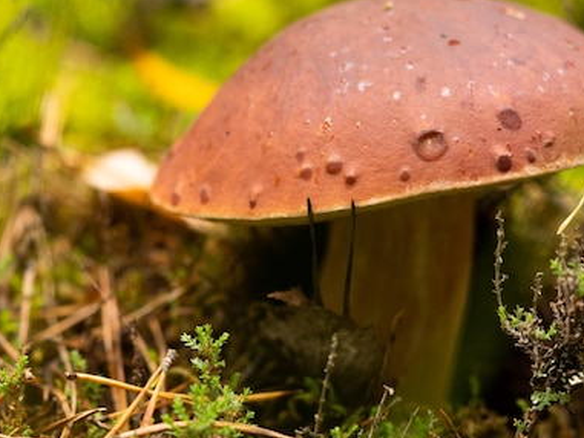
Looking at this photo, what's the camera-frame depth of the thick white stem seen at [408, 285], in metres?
Approximately 0.267 metres.
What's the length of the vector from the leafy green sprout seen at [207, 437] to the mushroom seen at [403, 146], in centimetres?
Approximately 6.3 centimetres.
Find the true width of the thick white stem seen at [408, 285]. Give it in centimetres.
Approximately 3.2 centimetres.
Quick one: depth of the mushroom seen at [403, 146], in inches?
Approximately 8.7 inches.
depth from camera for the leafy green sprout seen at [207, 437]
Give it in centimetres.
Approximately 21.0 centimetres.
